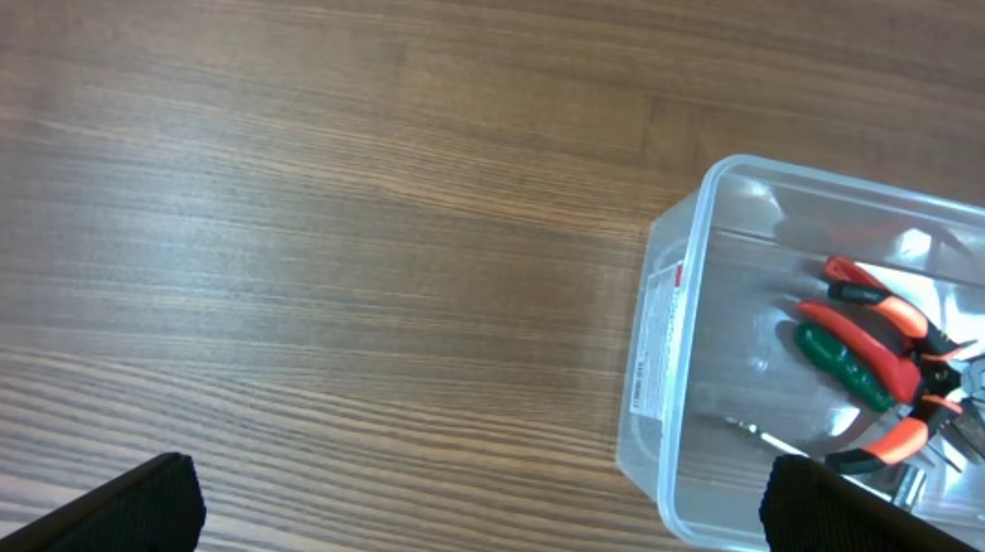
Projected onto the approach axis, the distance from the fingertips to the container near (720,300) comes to 26.3 centimeters.
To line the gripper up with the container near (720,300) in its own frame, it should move 14.8 centimeters right and 11.1 centimeters down.
